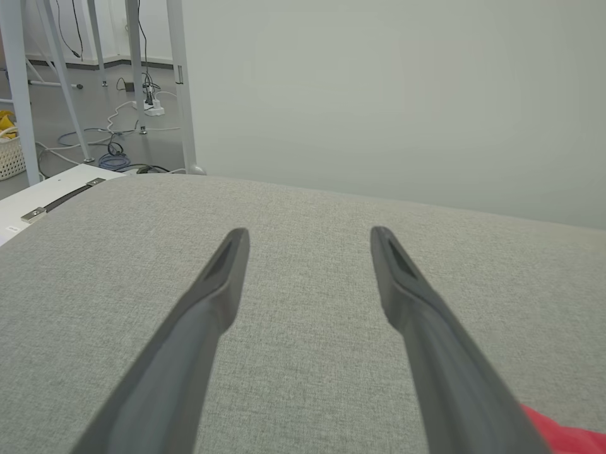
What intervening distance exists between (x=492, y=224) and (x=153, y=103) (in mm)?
1919

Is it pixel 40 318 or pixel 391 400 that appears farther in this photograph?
pixel 40 318

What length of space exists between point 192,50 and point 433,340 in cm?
64.8

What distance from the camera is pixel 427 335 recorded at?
0.07 metres

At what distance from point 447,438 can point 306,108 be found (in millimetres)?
596

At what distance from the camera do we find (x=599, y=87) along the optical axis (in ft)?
1.60

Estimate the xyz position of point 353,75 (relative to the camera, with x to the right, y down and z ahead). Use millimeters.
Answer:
(89, -271, 540)

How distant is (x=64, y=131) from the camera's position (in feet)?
4.68

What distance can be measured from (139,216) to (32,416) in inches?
8.27

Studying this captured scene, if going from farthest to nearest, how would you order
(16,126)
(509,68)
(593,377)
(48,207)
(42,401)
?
(16,126) → (48,207) → (509,68) → (593,377) → (42,401)

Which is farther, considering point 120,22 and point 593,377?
point 120,22

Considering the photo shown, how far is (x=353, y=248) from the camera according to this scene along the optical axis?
312 millimetres

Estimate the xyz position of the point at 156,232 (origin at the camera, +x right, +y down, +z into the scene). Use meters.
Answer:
(-0.152, 0.005, 0.313)

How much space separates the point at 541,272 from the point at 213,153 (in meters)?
0.61

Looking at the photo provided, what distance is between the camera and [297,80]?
1.834 feet

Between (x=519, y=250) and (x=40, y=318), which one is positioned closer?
(x=40, y=318)

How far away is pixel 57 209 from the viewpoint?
0.36 m

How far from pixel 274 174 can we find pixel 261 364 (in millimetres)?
522

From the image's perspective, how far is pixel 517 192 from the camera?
2.031 feet

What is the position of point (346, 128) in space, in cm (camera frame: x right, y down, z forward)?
(8.6, -19.4, 59.8)

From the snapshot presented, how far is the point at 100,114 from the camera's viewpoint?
1.68 meters

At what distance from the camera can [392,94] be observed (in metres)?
0.55

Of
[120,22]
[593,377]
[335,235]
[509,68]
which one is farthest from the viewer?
[120,22]
